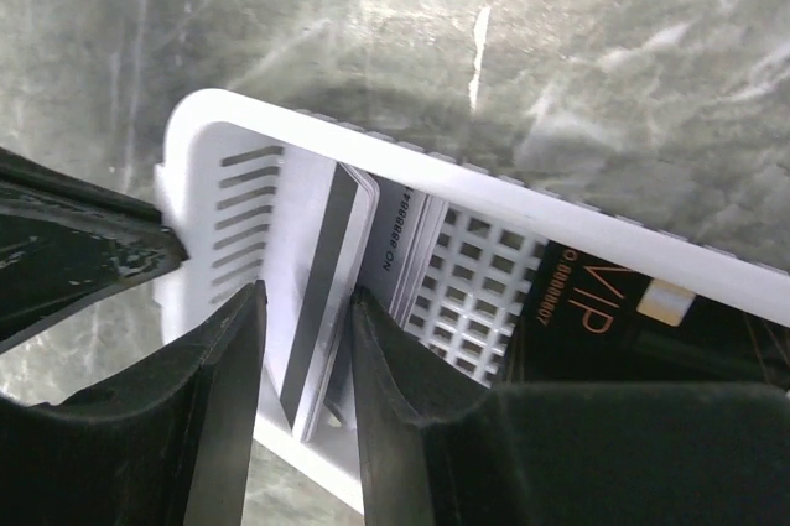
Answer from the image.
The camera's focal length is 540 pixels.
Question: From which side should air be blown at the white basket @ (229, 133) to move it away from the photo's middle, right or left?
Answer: Right

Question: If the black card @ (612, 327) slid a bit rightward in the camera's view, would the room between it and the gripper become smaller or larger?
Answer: Larger

